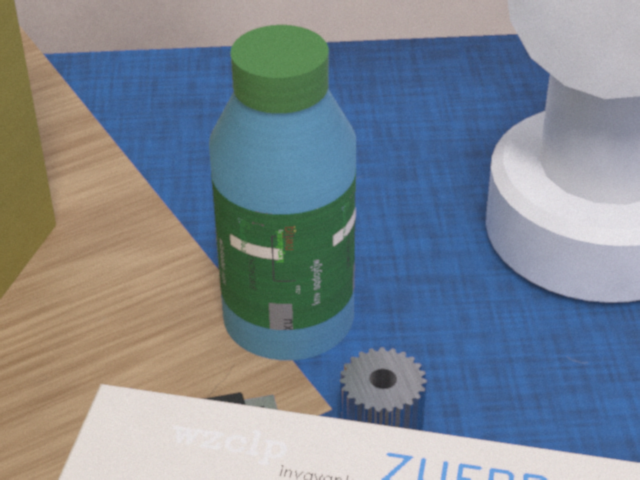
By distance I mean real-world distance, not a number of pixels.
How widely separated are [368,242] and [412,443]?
160 mm

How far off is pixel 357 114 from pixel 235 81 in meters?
0.172

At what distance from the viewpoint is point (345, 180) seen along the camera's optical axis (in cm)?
41.2

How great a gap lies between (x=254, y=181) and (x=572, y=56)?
0.111 metres

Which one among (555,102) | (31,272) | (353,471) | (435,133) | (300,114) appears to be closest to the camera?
(353,471)

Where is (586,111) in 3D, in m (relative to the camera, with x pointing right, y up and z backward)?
(0.091, 0.044, -0.439)

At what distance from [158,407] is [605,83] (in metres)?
0.177

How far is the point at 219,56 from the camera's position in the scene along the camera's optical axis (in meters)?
0.597

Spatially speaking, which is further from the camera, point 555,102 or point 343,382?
point 555,102

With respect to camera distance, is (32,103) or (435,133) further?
(435,133)

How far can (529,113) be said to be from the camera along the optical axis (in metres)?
0.561

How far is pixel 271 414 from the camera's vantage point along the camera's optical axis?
0.356m

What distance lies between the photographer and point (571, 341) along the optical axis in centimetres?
45.6

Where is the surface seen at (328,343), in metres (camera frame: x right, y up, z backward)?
(0.003, -0.036, -0.451)

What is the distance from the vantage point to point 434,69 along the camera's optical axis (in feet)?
1.928

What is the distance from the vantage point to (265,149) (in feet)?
1.301

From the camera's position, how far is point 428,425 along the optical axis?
1.402ft

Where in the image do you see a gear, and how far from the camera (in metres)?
[383, 390], 0.410 metres
